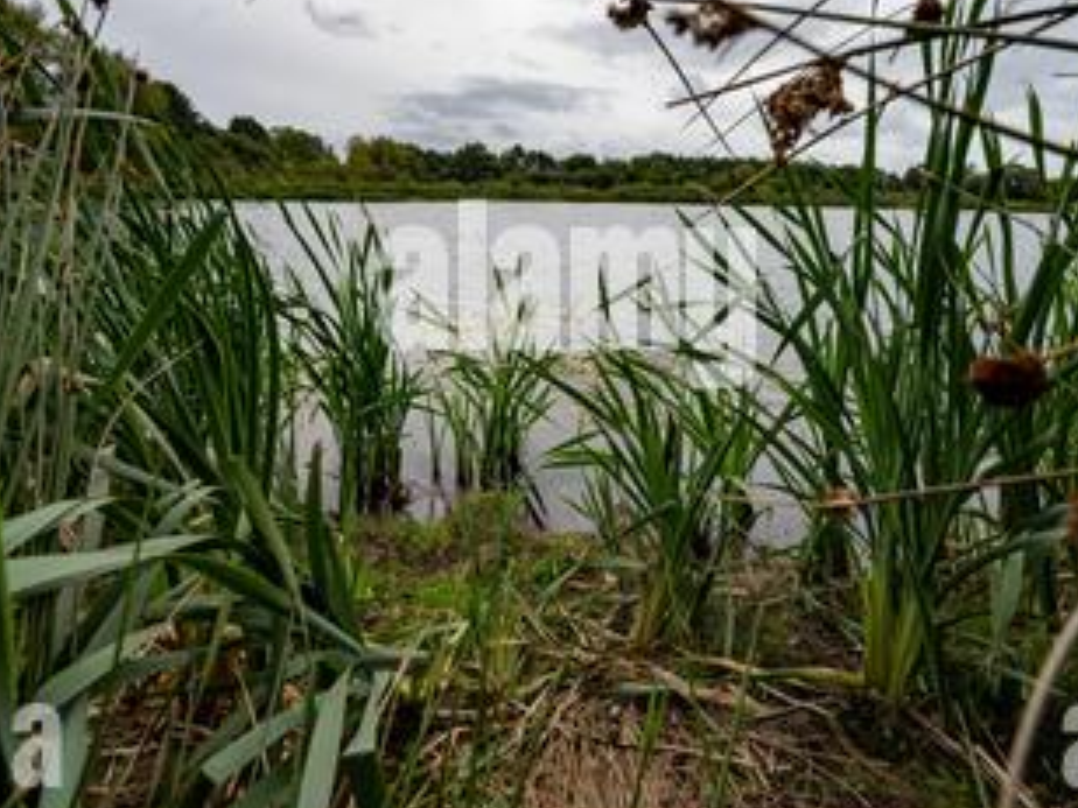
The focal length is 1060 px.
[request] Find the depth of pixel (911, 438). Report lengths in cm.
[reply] The estimated depth of pixel (911, 438) from the camera is 44.0 centimeters.
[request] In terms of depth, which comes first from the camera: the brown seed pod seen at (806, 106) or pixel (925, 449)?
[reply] In the depth comparison of the brown seed pod seen at (806, 106) and pixel (925, 449), the closer one is the brown seed pod seen at (806, 106).
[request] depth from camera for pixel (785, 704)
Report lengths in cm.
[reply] Measured from the camera, pixel (785, 704) is 44.5 centimeters away.
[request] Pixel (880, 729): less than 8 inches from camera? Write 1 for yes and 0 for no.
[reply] 0
